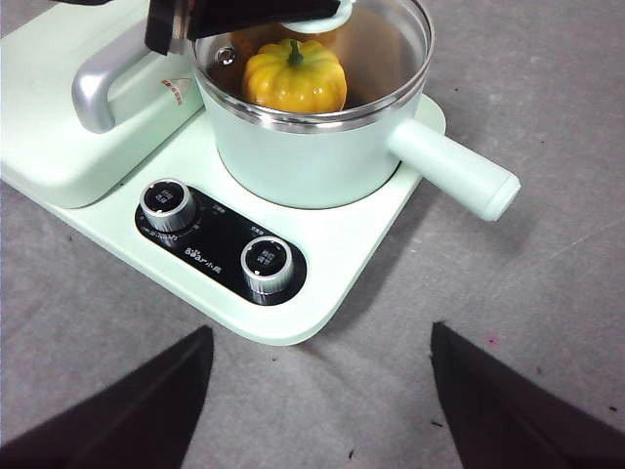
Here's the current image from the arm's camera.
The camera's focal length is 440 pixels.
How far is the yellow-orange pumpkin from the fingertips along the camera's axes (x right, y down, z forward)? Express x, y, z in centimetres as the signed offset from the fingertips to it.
(-2.0, -14.1, 19.9)
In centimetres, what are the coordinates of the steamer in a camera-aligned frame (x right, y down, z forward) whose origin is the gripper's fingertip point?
(0.1, -8.2, 14.3)
